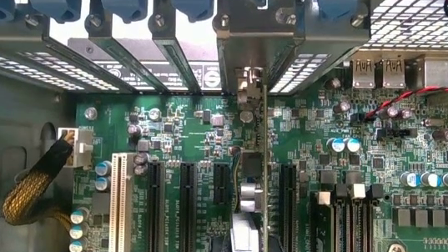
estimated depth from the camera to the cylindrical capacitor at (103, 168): 20.5 cm
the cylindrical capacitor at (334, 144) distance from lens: 20.2 cm
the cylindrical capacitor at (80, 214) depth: 20.3 cm
